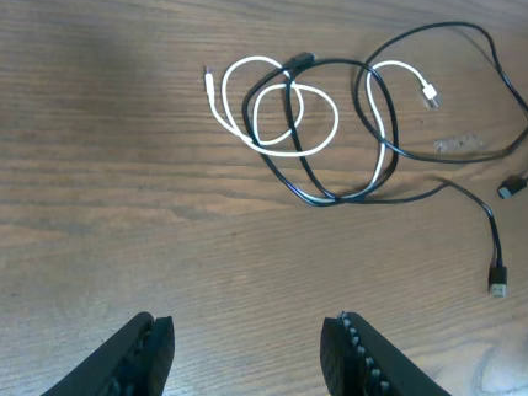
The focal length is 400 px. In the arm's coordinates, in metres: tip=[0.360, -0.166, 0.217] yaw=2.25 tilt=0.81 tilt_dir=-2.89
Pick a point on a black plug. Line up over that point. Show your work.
Black plug: pixel (499, 276)
Going straight down, the gripper lands at: (126, 313)
Offset right in the picture ≈ 0.394 m
Offset up in the picture ≈ 0.038 m
Picture right, in the arm's axes = (cos(yaw), sin(yaw)) = (cos(2.25), sin(2.25)) = (-0.628, 0.778)
Picture up, in the arm's axes = (-sin(yaw), cos(yaw)) = (-0.778, -0.628)
Move = offset right × picture right + offset up × picture up = 0.394 × (-0.628, 0.778) + 0.038 × (-0.778, -0.628) = (-0.277, 0.283) m
Target = tip + move = (0.360, -0.166) + (-0.277, 0.283) = (0.083, 0.117) m
Distance to move = √((-0.277)² + 0.283²) = 0.396 m
Already lined up (within 0.02 m)? 0.396 ≥ 0.02, so no
